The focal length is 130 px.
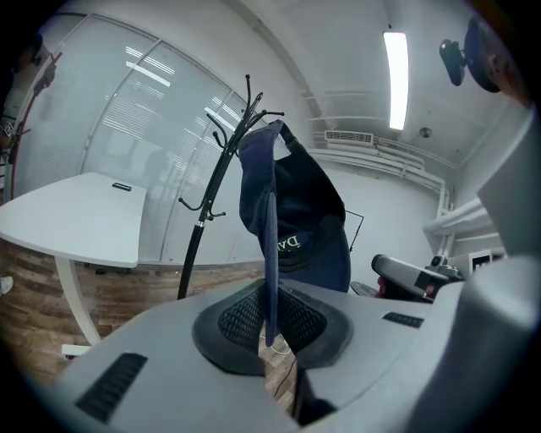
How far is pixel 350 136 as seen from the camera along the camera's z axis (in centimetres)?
173.2

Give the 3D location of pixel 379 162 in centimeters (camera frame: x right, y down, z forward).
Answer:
(181.7, -88.0, 163.9)

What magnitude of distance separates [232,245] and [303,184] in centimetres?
204.5

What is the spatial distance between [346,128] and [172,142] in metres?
2.90

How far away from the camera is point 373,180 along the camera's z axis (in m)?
2.06

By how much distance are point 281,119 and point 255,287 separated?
89.55 inches

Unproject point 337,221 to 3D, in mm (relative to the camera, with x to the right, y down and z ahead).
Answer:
(89, 7, 155)

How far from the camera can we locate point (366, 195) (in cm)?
212.3

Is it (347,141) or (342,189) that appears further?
(342,189)

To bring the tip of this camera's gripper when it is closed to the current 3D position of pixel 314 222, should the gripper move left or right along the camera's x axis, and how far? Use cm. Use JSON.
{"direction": "right", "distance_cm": 5.2}

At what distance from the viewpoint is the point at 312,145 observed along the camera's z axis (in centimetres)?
254.6

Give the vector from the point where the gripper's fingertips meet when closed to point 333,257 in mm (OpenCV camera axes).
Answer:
(72, -1, 37)

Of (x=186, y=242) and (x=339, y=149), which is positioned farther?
(x=339, y=149)

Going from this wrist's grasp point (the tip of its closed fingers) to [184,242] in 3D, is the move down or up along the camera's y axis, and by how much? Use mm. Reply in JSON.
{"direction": "down", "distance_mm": 274}

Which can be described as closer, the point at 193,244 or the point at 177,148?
the point at 193,244

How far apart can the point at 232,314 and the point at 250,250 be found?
7.981ft

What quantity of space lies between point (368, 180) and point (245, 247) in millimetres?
2732

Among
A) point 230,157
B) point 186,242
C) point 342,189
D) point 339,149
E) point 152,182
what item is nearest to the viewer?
point 230,157

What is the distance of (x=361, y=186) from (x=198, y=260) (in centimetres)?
316.6

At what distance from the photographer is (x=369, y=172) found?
210.6cm

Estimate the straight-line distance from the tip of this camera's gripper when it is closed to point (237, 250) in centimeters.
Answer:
217.2

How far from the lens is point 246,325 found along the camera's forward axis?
0.244 feet

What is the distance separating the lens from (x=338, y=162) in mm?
2516

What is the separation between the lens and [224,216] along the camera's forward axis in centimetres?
173.1

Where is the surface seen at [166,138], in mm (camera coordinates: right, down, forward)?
(-970, -729, 891)

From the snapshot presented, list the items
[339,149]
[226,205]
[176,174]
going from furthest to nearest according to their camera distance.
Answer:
[339,149] → [226,205] → [176,174]

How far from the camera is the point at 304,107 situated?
194.9cm
